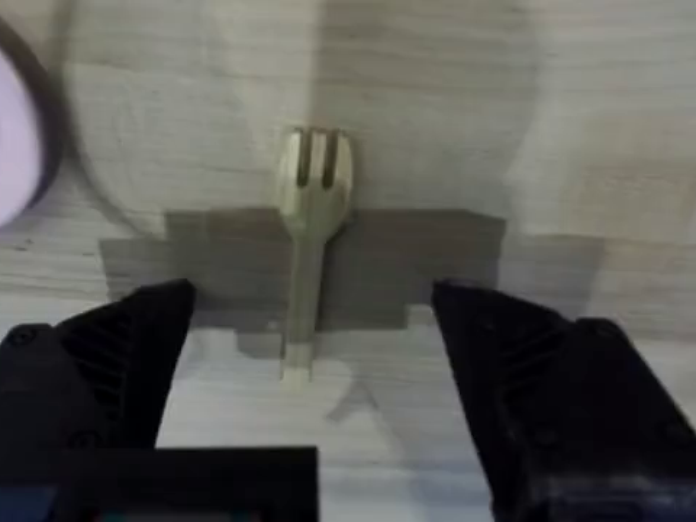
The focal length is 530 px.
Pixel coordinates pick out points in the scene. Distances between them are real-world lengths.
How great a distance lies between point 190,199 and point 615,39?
0.15 metres

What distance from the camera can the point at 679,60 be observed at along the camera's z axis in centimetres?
17.2

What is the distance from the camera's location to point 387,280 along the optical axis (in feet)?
0.68

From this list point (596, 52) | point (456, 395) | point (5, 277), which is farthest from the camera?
point (456, 395)

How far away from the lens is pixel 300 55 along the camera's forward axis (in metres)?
0.16

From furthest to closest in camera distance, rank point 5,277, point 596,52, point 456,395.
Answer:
point 456,395 → point 5,277 → point 596,52

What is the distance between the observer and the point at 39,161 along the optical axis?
6.36 inches

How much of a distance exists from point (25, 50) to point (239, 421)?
0.17 meters

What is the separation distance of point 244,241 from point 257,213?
12mm

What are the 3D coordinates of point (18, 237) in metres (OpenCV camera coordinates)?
(-0.121, -0.009, 0.186)

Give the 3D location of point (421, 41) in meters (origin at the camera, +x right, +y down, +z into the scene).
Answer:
(0.022, -0.067, 0.163)

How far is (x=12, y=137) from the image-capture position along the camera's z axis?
0.522 ft

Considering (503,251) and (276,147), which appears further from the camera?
(503,251)

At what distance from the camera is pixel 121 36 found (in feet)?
0.51

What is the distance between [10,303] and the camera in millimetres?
201

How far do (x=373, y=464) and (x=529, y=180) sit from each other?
15.4 centimetres

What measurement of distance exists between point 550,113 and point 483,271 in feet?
0.20

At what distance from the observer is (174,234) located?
19.0 centimetres

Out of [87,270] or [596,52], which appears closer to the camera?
[596,52]

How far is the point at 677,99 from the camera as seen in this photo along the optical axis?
179 millimetres

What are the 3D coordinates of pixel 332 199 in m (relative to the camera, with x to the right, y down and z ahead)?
(-0.005, -0.021, 0.182)

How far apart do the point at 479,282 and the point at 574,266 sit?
1.42 inches

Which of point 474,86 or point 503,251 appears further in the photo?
point 503,251
